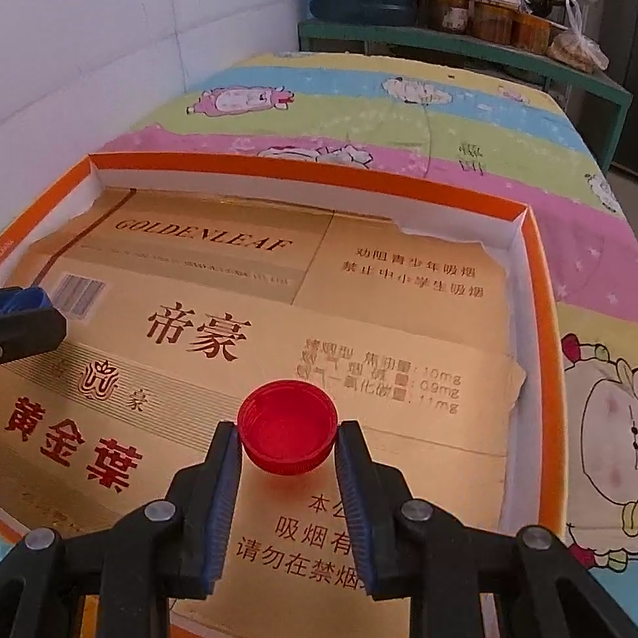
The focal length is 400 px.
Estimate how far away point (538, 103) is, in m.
0.418
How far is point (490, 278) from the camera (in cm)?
19.4
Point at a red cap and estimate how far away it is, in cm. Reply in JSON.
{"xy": [288, 420], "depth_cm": 12.7}
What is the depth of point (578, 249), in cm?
21.8
